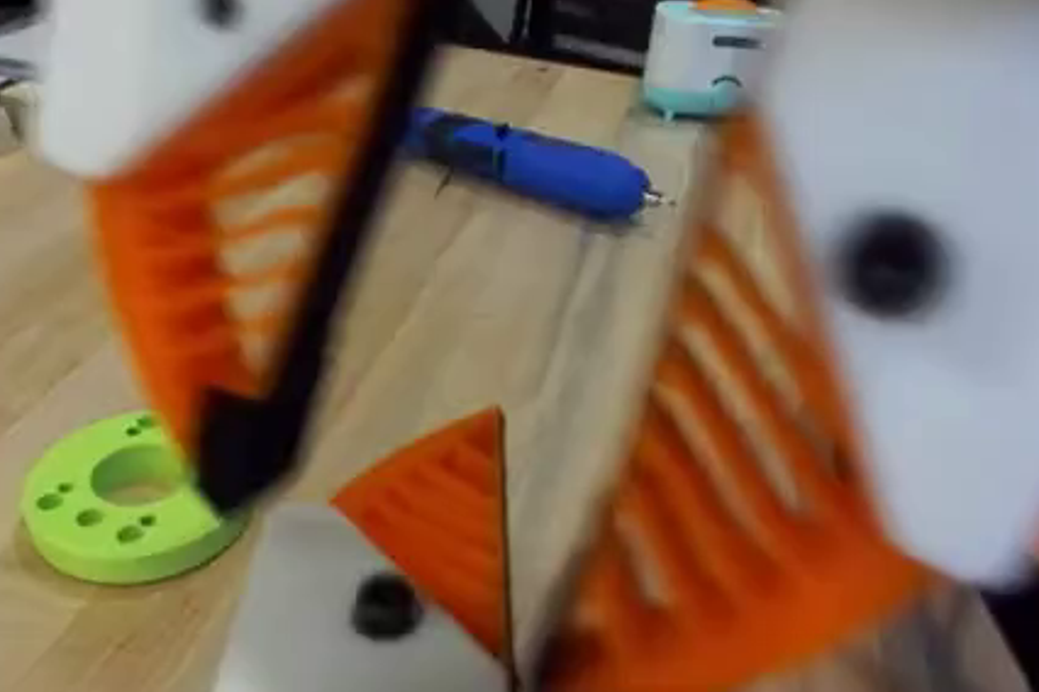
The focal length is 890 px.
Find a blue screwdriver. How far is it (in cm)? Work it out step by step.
Pixel: (569, 174)
Endpoints: (525, 196), (543, 138)
Span in the image = sqrt((543 - 525)**2 + (196 - 138)**2) = 61 px
True span ~ 4.3 cm
Distance from the camera = focal length * true span / span in the image = 890 * 4.3 / 61 = 62.7 cm
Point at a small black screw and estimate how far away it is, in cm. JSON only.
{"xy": [384, 612], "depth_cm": 11.0}
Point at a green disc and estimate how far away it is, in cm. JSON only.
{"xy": [125, 525], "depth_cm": 34.2}
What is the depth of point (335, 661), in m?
0.105
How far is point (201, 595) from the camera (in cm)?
34.2
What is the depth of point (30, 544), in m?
0.355
